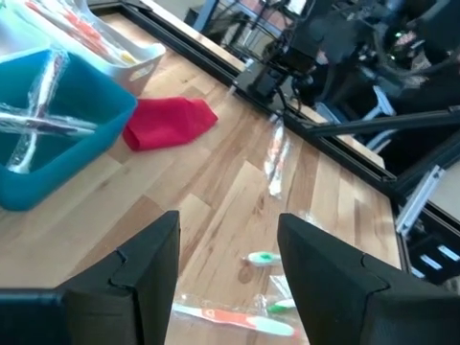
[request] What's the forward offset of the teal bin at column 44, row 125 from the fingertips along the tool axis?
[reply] ~20.9 cm.
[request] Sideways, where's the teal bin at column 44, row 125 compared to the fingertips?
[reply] Left 16.5 cm.
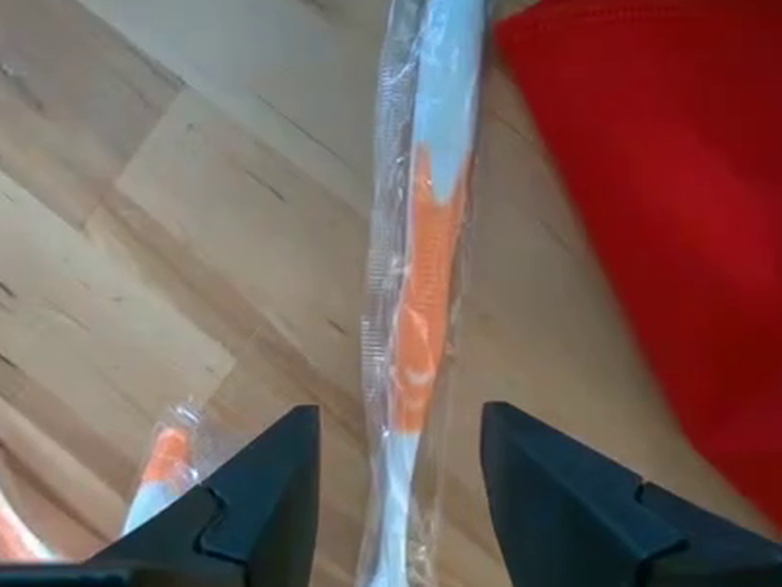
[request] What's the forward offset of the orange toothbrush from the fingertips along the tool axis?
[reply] ~3.2 cm.
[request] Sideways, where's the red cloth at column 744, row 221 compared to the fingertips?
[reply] Right 6.6 cm.
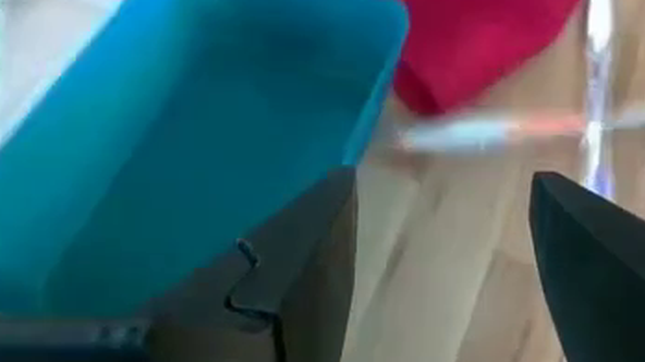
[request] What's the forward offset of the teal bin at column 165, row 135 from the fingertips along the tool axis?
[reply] ~18.7 cm.
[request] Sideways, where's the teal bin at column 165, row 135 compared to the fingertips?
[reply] Left 12.7 cm.
